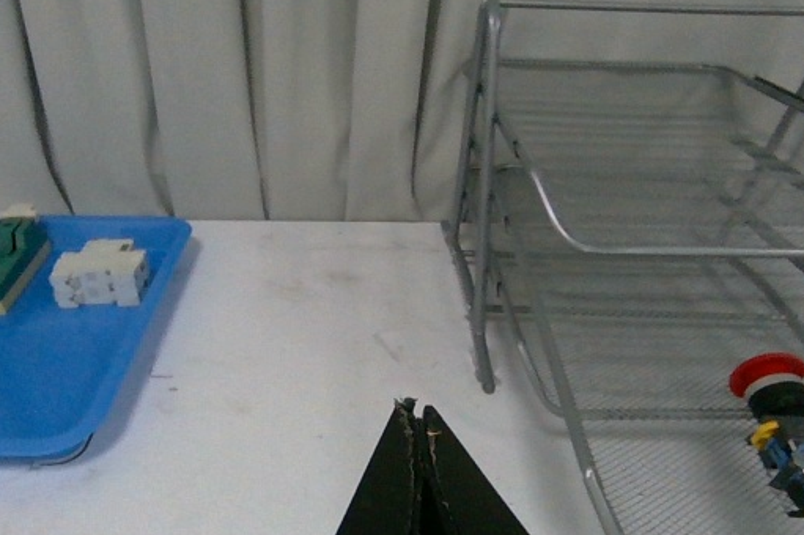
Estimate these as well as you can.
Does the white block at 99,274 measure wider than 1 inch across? yes
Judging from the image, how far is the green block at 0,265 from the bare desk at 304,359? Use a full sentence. Between the green block at 0,265 and the bare desk, the distance is 11.8 inches.
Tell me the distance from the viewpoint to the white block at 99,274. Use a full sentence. Relative to the camera, the white block at 99,274 sits at a depth of 21.7 inches.
